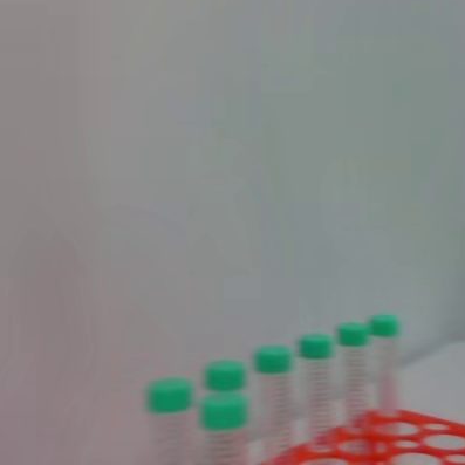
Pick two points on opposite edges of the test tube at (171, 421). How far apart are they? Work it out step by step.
True span ≈ 1.7 cm
Endpoints: (150, 421), (189, 421)
Span in the image = 189 - 150 = 39 px
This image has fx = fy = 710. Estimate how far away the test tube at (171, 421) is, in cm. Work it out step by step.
Distance from the camera = focal length * true span / span in the image = 710 * 1.7 / 39 = 30.9 cm
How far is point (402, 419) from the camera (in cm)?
45.5
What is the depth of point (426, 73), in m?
0.782
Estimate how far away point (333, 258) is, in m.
0.639
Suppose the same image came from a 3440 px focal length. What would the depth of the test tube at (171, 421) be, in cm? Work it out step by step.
Distance from the camera = focal length * true span / span in the image = 3440 * 1.7 / 39 = 149.9 cm
